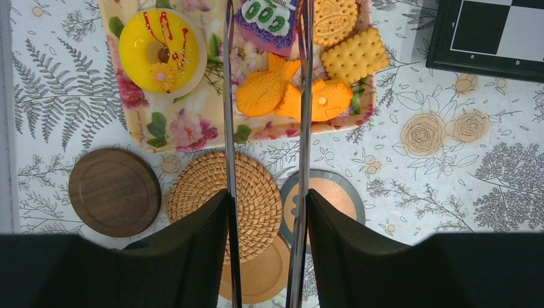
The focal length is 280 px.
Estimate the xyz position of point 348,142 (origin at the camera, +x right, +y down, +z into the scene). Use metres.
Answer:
(0.068, -0.013, 0.250)

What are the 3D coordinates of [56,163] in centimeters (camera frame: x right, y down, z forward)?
(-21.0, 0.6, 26.5)

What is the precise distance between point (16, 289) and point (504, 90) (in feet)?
1.04

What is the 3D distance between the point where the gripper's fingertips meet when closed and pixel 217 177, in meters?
0.12

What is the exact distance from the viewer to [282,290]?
11.16 inches

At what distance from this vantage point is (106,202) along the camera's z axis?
0.26 metres

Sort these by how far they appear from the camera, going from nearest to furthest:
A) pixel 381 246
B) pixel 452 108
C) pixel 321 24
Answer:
1. pixel 381 246
2. pixel 321 24
3. pixel 452 108

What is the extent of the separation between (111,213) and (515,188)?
38.2 centimetres

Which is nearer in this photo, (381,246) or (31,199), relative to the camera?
(381,246)

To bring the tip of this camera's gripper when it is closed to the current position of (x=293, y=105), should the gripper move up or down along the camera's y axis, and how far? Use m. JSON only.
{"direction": "up", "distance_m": 0.060}

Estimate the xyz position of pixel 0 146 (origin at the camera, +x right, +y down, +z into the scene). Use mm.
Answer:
(-265, -10, 266)

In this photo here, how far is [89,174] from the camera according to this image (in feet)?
0.85

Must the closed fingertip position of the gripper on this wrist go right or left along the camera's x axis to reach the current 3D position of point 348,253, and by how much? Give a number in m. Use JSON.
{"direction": "right", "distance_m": 0.020}

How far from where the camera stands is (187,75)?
213 millimetres

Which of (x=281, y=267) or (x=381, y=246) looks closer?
(x=381, y=246)

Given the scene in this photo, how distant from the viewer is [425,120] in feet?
0.80

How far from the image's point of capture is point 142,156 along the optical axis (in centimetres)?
25.9

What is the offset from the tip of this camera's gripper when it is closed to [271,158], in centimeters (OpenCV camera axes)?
(0.1, -1.7, 10.6)

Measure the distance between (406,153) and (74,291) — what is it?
26.1 centimetres

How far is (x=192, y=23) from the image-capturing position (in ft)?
0.70

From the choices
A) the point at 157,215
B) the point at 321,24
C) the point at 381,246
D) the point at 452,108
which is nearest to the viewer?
the point at 381,246

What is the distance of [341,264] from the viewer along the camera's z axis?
69 millimetres

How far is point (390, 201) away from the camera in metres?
0.26

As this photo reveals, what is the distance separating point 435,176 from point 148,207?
0.891 feet

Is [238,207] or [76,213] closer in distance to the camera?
[238,207]

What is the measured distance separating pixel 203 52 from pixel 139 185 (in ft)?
0.45

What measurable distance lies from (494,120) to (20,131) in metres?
0.44
